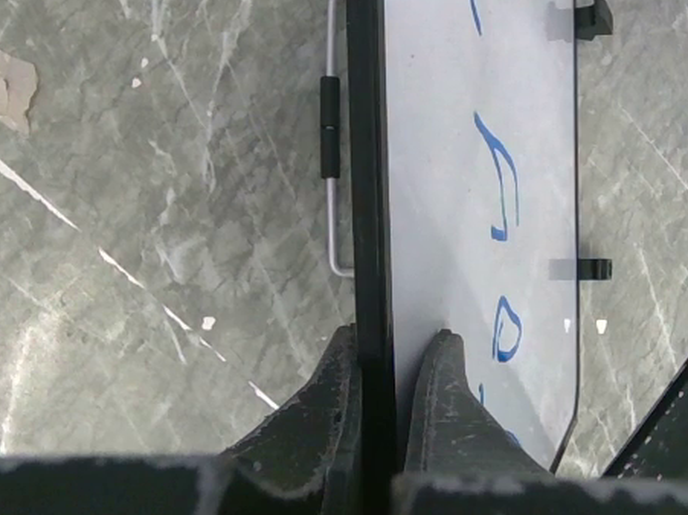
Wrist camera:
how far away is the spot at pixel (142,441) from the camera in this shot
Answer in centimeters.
34
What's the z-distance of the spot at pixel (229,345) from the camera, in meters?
0.35
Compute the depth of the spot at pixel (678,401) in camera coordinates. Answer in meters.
0.43
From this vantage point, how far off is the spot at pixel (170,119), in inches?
13
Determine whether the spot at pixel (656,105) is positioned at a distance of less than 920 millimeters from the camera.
yes
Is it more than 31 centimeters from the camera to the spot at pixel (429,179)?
no
